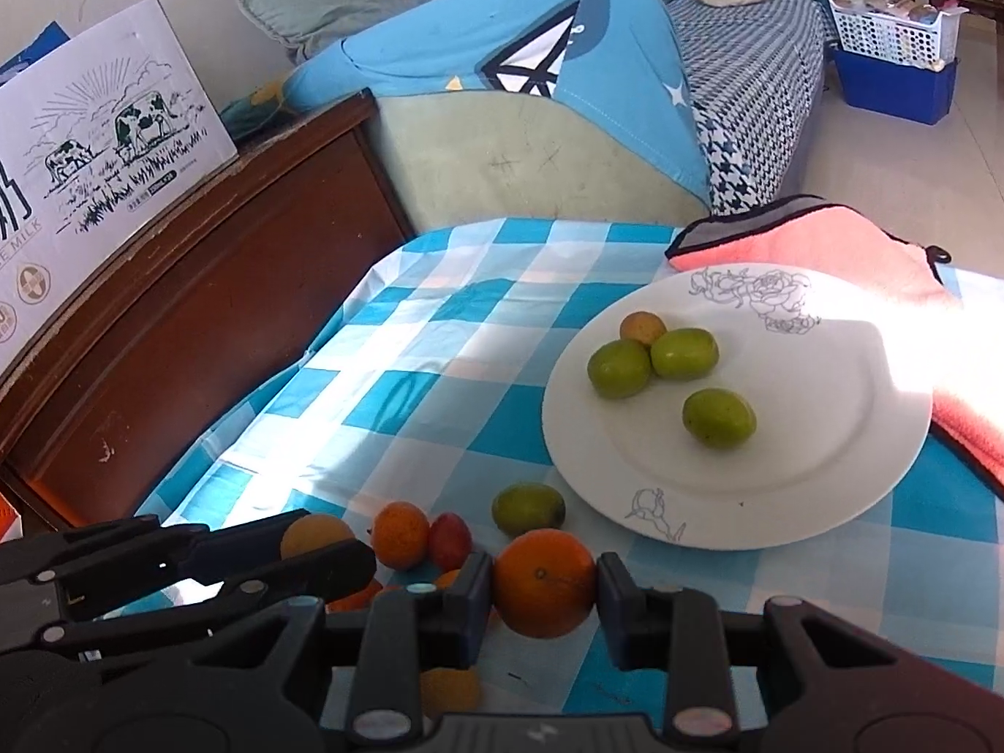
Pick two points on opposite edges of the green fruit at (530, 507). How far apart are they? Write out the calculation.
Real size ≈ 3.5 cm
Opposite edges: (491, 516), (564, 500)
Size in the image = √((564 - 491)² + (516 - 500)²) = 75 px
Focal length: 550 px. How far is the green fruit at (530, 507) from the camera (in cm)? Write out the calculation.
Depth = focal length · real size / size in the image = 550 · 3.5 / 75 = 25.7 cm
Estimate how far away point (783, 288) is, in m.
0.300
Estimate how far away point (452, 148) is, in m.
0.464
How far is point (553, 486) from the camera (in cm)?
27.4
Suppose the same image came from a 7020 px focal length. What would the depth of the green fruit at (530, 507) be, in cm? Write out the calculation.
Depth = focal length · real size / size in the image = 7020 · 3.5 / 75 = 327.6 cm
